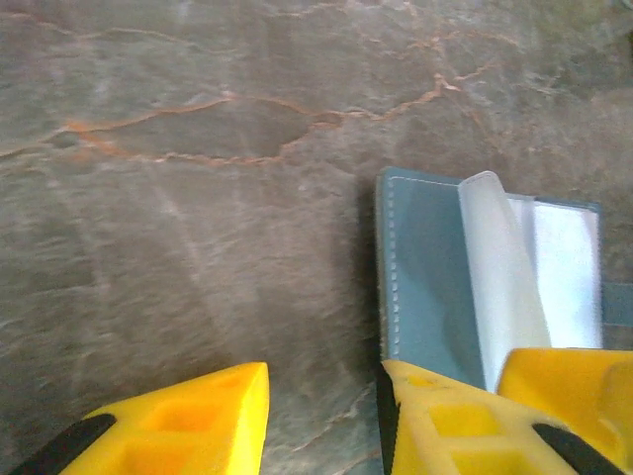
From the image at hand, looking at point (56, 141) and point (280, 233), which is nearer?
point (56, 141)

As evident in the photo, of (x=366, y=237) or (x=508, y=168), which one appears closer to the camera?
(x=366, y=237)

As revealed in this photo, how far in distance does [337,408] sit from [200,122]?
0.086 meters

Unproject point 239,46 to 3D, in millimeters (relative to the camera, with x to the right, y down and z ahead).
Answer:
(-19, -51, 103)

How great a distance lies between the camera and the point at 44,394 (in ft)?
0.242

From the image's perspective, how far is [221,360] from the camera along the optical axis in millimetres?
93

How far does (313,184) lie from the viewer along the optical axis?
0.369ft

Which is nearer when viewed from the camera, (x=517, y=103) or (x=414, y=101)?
(x=414, y=101)

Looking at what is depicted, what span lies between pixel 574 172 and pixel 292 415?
196 mm

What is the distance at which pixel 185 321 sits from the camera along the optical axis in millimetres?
89

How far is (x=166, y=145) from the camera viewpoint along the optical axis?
0.297ft

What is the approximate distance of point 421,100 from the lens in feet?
0.466

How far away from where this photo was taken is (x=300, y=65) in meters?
0.113

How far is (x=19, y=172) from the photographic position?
7.4cm

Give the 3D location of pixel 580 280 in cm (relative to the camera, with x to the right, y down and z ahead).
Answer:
(12.3, 1.9, 17.6)

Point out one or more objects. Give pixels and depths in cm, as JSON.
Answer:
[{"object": "card holder", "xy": [425, 267], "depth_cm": 11.6}, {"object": "table", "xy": [198, 197], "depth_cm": 9.3}]

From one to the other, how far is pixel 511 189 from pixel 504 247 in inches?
2.04

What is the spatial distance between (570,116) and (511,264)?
13.0 cm
